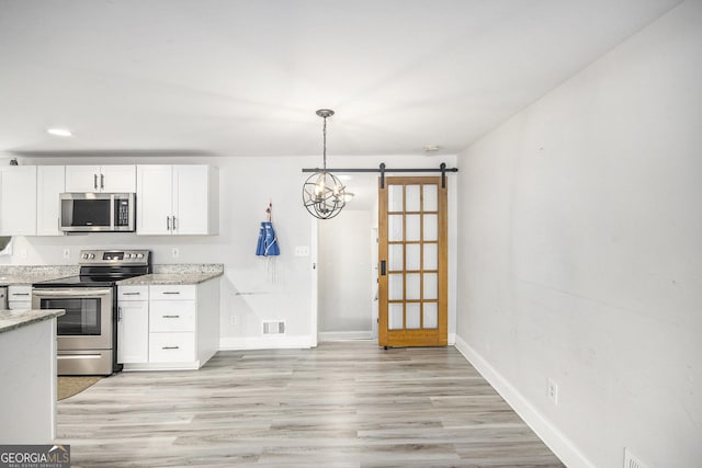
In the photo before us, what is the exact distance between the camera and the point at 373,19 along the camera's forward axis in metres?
1.54

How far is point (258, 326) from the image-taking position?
167 inches

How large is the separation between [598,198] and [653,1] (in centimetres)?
89

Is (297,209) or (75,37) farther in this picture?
(297,209)

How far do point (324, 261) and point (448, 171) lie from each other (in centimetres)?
307

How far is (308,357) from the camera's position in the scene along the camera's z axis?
3953mm

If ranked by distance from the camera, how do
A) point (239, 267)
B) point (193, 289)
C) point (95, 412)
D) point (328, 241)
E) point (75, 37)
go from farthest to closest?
point (328, 241) → point (239, 267) → point (193, 289) → point (95, 412) → point (75, 37)

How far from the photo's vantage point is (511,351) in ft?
9.49

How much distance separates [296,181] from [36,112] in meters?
2.39

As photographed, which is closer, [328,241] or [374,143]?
[374,143]

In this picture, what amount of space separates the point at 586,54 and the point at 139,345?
169 inches

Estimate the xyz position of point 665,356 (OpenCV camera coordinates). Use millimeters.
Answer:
(1335, 522, 1485)

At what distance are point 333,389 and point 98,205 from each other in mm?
3207

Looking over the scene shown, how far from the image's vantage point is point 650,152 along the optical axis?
1.55 metres

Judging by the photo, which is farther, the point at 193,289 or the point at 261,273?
the point at 261,273

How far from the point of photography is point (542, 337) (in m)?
2.44

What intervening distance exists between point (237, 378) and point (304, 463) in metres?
1.49

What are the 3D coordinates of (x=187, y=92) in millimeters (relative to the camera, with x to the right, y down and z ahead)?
(-1098, -948, 2342)

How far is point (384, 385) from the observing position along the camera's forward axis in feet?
10.6

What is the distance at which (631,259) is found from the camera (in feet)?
5.47

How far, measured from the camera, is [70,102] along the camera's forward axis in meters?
2.49

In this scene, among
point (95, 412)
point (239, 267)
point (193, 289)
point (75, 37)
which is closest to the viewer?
point (75, 37)

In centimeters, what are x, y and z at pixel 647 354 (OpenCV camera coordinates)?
(134, 54, 157)
